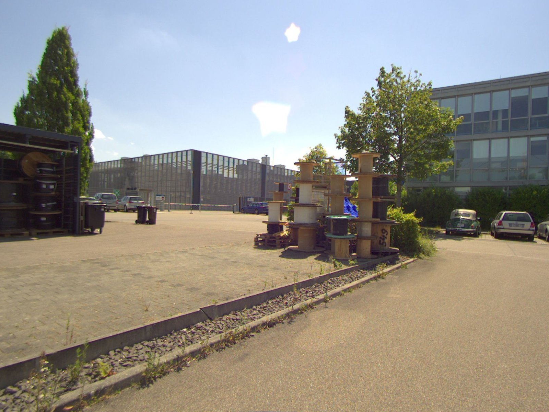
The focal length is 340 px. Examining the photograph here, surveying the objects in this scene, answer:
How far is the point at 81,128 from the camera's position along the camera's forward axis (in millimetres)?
16538

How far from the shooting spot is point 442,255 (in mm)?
10517

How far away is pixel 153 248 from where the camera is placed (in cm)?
902

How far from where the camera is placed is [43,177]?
12059 mm

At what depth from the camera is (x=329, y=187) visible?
32.6 feet

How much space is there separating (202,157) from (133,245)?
149 ft

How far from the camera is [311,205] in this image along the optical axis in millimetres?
10264

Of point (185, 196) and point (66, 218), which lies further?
point (185, 196)

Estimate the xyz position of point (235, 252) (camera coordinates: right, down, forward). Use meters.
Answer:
(-1.08, 1.21, 9.18)

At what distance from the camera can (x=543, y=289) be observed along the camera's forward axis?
21.3ft

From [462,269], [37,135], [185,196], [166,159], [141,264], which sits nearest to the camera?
[141,264]

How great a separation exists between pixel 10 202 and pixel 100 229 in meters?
3.03

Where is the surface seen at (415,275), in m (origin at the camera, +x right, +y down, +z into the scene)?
(3.15, 1.49, 7.62)

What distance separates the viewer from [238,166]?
6066 centimetres

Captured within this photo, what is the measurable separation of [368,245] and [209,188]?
4696cm

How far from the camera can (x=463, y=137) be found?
2789cm

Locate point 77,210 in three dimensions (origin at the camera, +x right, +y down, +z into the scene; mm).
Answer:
(-7445, 179, 12606)

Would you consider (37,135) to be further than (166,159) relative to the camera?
No

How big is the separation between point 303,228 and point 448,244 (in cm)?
668

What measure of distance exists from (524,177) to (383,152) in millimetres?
13877

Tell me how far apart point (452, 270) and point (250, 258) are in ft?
16.1

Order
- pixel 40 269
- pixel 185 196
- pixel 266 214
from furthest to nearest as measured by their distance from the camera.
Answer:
1. pixel 185 196
2. pixel 266 214
3. pixel 40 269

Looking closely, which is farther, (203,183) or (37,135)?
(203,183)
